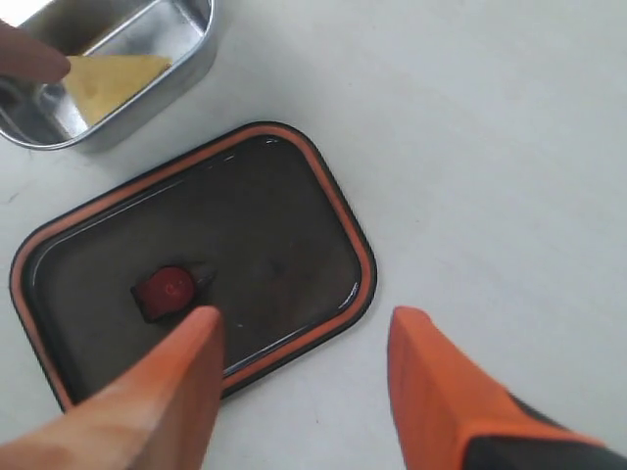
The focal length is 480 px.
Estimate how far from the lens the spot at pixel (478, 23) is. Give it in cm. The spot at pixel (478, 23) sits about 35.4 cm away.
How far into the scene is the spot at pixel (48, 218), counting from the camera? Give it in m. Around 0.331 m.
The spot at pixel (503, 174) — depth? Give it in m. 0.342 m.
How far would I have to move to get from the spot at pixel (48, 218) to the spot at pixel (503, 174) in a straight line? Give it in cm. Approximately 31.5 cm.
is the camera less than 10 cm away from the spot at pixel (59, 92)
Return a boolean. false
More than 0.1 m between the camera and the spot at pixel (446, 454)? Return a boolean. false
